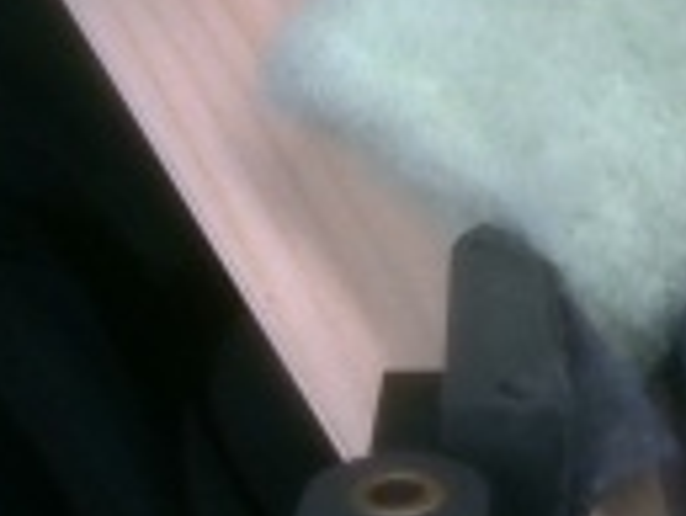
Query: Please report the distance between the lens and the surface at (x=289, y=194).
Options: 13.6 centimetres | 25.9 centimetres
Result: 13.6 centimetres
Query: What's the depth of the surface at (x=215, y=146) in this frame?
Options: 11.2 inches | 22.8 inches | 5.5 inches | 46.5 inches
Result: 5.5 inches
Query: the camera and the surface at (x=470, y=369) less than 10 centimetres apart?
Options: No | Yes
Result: Yes
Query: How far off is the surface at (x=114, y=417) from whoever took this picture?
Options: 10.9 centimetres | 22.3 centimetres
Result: 22.3 centimetres
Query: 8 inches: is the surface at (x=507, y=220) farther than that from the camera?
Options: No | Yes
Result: No
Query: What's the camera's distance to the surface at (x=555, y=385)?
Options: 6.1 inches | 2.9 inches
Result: 2.9 inches
